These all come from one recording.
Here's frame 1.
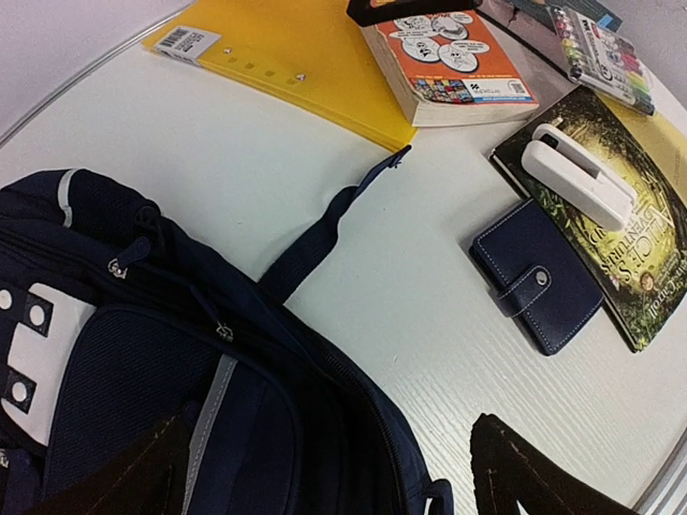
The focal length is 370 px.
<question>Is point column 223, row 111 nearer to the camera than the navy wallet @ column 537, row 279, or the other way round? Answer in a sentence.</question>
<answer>Of the navy wallet @ column 537, row 279 and point column 223, row 111, the shallower in depth is the navy wallet @ column 537, row 279.</answer>
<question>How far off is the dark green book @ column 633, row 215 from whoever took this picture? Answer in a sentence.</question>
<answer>The scene depth at the dark green book @ column 633, row 215 is 0.248 metres.</answer>
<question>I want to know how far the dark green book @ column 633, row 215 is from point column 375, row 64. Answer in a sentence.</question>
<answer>The estimated distance from point column 375, row 64 to the dark green book @ column 633, row 215 is 0.278 metres.</answer>
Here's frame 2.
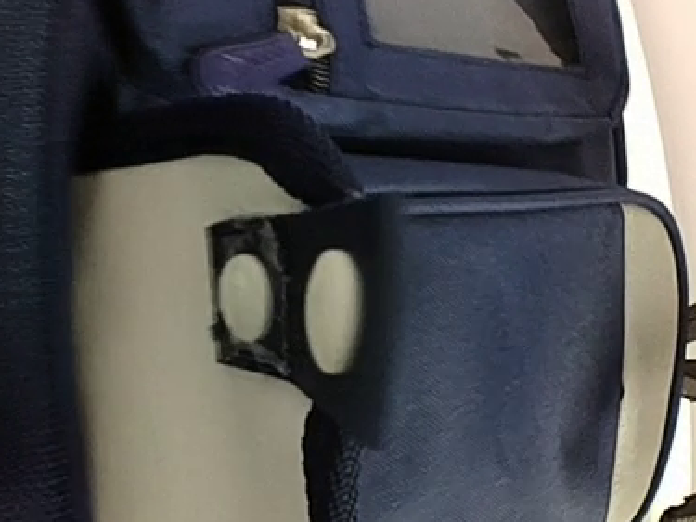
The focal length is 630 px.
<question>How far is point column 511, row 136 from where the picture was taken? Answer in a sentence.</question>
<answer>The picture puts point column 511, row 136 at a depth of 0.192 metres.</answer>
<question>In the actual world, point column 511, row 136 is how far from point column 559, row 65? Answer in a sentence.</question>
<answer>The real-world distance between point column 511, row 136 and point column 559, row 65 is approximately 0.050 metres.</answer>
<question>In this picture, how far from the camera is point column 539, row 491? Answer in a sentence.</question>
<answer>From the lens, point column 539, row 491 is about 0.166 metres away.</answer>
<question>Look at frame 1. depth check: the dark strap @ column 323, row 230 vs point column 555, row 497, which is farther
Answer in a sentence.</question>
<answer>As for the dark strap @ column 323, row 230 and point column 555, row 497, the farther away is the dark strap @ column 323, row 230.</answer>
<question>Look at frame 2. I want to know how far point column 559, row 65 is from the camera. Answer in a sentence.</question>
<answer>Measured from the camera, point column 559, row 65 is 0.219 metres away.</answer>
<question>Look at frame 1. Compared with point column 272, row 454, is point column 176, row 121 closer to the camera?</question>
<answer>Nope</answer>
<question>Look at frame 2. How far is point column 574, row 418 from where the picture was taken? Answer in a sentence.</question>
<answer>The picture puts point column 574, row 418 at a depth of 0.174 metres.</answer>
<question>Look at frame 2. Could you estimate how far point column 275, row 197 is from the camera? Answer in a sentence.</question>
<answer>The estimated depth of point column 275, row 197 from the camera is 0.101 metres.</answer>
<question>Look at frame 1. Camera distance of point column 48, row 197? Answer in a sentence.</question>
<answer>Point column 48, row 197 appears at a camera distance of 0.220 metres.</answer>
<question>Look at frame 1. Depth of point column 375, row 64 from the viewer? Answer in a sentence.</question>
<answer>Along the camera's viewing axis, point column 375, row 64 is 0.317 metres out.</answer>
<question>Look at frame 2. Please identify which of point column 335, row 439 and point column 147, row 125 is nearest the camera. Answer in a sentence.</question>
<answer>Of the two, point column 335, row 439 and point column 147, row 125, the one nearest the camera is point column 335, row 439.</answer>
